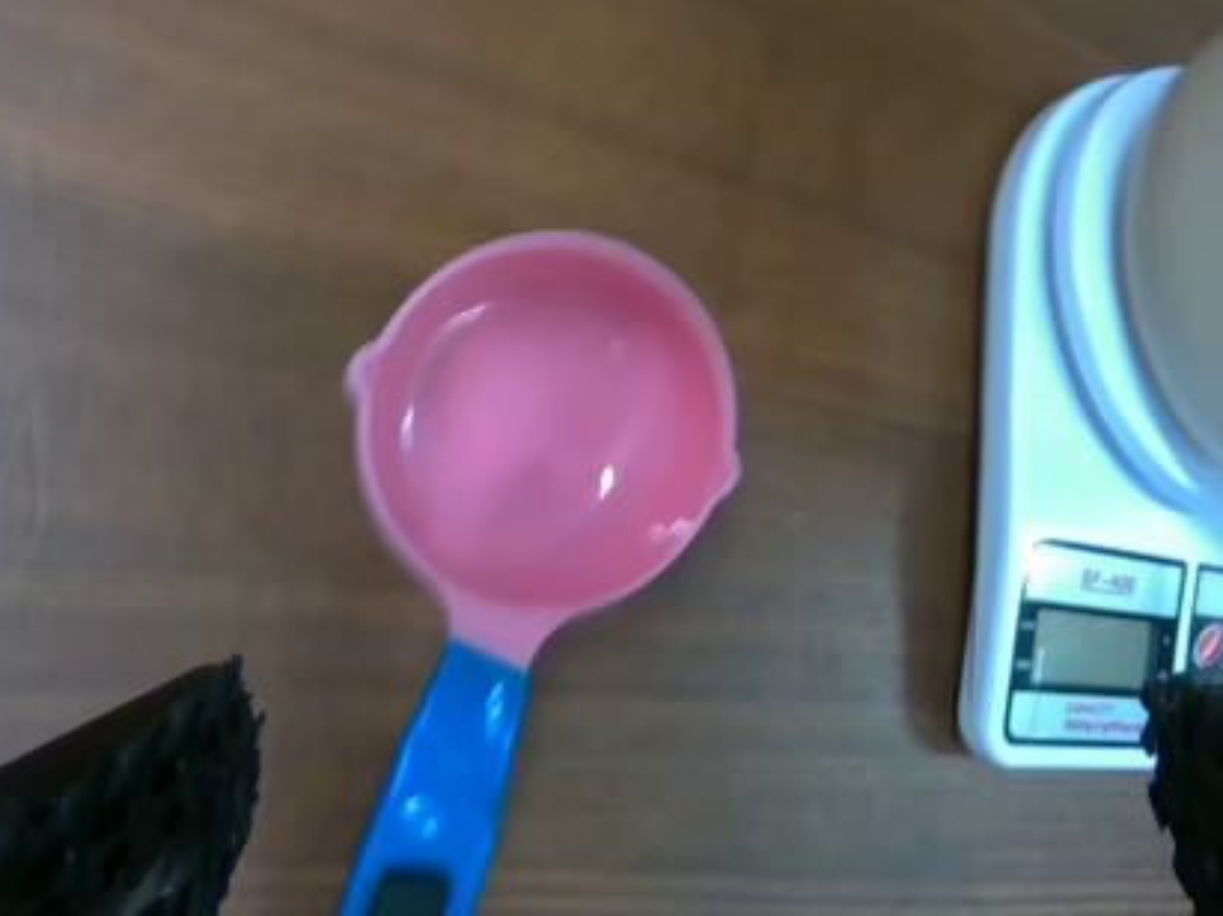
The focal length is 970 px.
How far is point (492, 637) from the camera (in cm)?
17.9
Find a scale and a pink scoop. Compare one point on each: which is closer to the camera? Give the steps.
Scale: pixel (1150, 572), depth ≈ 28.2 cm
Pink scoop: pixel (540, 391), depth ≈ 21.2 cm
Comparison: 21.2 < 28.2
Closer: pink scoop
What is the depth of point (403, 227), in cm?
21.2
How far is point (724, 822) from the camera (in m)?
0.229
